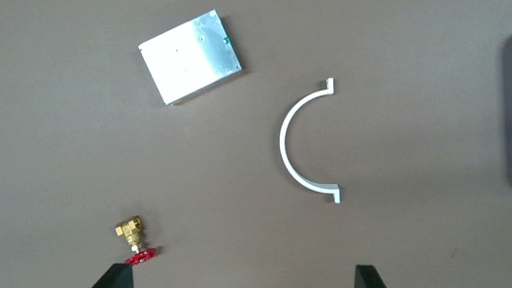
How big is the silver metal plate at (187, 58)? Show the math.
Physical span ≈ 13.2 cm
Edges: (151, 76), (230, 39)
Apparent span = √((230 − 151)² + (76 − 39)²) = 87 px
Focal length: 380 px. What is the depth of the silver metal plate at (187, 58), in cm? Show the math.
Distance from the camera = focal length × physical span ÷ apparent span = 380 × 13.2 ÷ 87 = 57.7 cm
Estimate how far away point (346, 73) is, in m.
0.612
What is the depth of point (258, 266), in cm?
64.2
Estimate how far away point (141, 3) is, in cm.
60.2
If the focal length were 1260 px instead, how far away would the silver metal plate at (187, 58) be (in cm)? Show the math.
Distance from the camera = focal length × physical span ÷ apparent span = 1260 × 13.2 ÷ 87 = 191.2 cm
